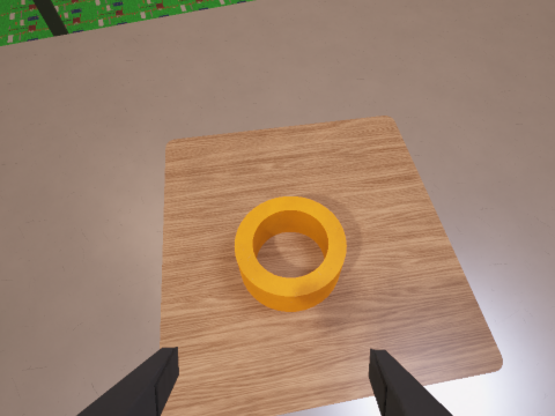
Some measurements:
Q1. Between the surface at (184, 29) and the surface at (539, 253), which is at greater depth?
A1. The surface at (184, 29).

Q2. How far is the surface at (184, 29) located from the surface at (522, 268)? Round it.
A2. 64cm.

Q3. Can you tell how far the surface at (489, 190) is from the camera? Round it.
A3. 44cm.

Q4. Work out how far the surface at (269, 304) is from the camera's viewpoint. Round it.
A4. 36cm.

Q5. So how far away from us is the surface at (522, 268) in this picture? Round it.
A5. 38cm.

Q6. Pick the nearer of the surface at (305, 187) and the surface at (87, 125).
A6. The surface at (305, 187).

